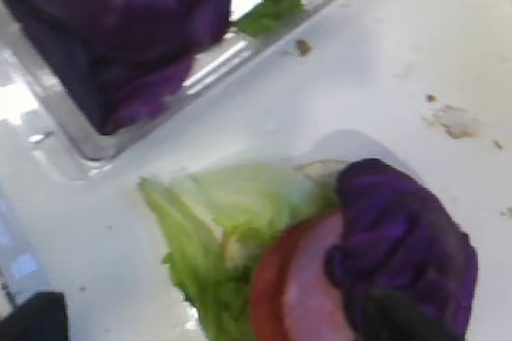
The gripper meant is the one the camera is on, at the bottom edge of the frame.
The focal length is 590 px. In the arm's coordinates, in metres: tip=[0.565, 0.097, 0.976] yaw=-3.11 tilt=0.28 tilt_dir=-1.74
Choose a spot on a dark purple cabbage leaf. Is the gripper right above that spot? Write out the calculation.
Dark purple cabbage leaf: at (404, 246)
Going straight down, the gripper lands at: (192, 233)
Error right in the picture ≈ 0.073 m
Error up in the picture ≈ 0.002 m
Picture right, in the arm's axes = (cos(yaw), sin(yaw)) = (cos(-3.11), sin(-3.11)) = (-1.000, -0.032)
Picture up, in the arm's axes = (-sin(yaw), cos(yaw)) = (0.032, -1.000)
Move = error right × picture right + error up × picture up = 0.073 × (-1.000, -0.032) + 0.002 × (0.032, -1.000) = (-0.073, -0.004) m
Goal = tip + move = (0.565, 0.097) + (-0.073, -0.004) = (0.492, 0.093) m
Distance to move = √((-0.073)² + (-0.004)²) = 0.073 m
Lined up (within 0.02 m)? 0.073 ≥ 0.02, so no
